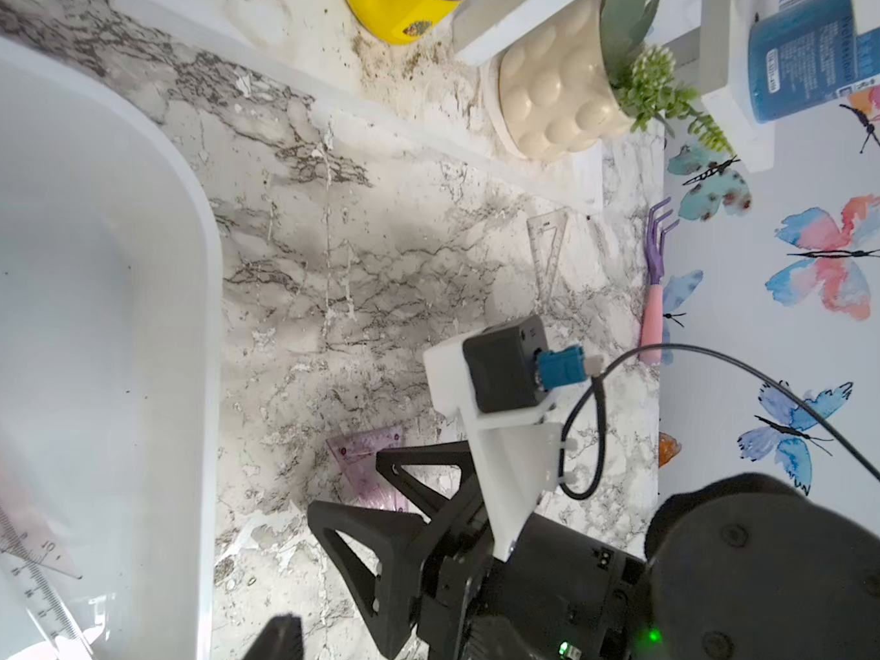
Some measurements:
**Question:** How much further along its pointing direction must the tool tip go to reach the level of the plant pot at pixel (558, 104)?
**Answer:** The plant pot lies ahead of the gripper tips, along the gripper axis, by 12.7 in.

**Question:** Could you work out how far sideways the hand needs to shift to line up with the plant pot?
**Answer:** Measured left/right from the fingertips, the plant pot sits 5.2 in to the right.

